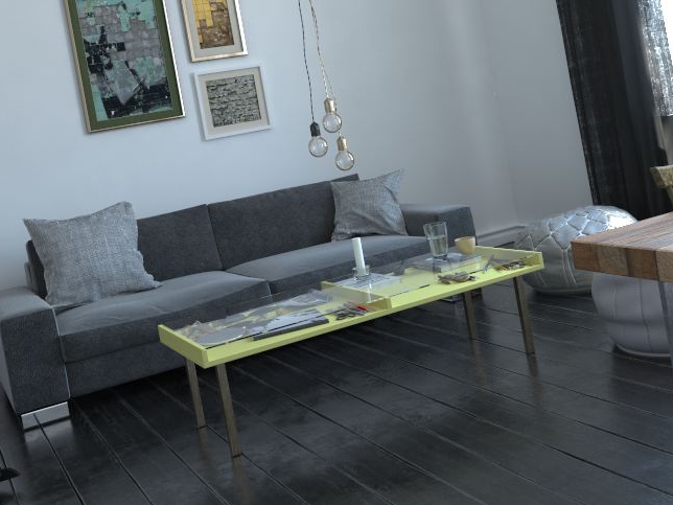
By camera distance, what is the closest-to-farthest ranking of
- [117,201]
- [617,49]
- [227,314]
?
[617,49]
[117,201]
[227,314]

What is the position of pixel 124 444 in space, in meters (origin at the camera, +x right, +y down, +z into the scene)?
(-0.79, 0.71, 3.62)

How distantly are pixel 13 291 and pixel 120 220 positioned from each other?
0.63 m

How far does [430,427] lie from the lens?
316 cm

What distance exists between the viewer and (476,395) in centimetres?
338

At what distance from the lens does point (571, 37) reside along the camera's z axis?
5.22 meters

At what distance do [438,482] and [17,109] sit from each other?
3394 mm

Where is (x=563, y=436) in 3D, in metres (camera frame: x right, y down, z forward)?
(0.69, 0.55, 2.86)

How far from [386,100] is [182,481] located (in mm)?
3391

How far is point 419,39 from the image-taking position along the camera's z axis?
6.01 metres

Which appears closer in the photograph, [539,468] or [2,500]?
[539,468]

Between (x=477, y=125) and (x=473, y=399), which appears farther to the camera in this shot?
(x=477, y=125)

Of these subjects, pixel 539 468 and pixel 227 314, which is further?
pixel 227 314

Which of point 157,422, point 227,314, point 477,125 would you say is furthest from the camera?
point 227,314

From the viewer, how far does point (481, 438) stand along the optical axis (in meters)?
2.97

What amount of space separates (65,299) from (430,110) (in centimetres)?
272

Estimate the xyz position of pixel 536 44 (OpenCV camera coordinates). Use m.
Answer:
(1.28, -1.32, 5.73)

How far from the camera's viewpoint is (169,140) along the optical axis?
539cm

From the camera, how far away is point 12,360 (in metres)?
4.02

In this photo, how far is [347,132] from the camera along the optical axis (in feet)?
19.2

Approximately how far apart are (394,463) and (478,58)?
12.9ft

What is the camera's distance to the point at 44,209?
16.9 feet

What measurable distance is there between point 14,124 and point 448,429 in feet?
10.3
